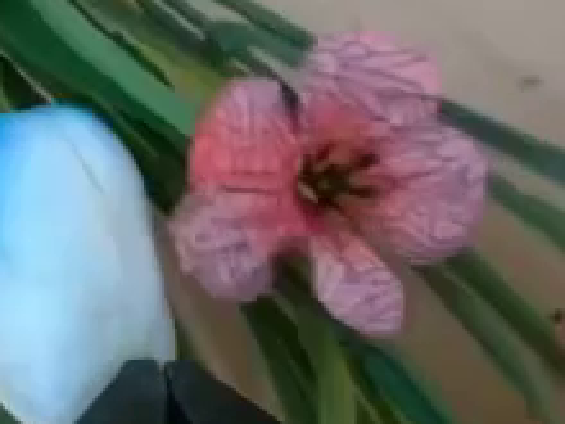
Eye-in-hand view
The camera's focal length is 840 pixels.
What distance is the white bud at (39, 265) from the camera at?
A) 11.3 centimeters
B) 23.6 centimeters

A)

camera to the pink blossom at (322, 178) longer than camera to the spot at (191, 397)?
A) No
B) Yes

B)

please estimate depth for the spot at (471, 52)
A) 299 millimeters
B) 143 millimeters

B)

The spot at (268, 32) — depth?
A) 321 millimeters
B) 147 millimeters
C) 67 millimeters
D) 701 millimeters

B)

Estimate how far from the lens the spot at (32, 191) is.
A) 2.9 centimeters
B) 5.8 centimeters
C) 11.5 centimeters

C)

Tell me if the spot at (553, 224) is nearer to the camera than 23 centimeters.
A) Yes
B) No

A)

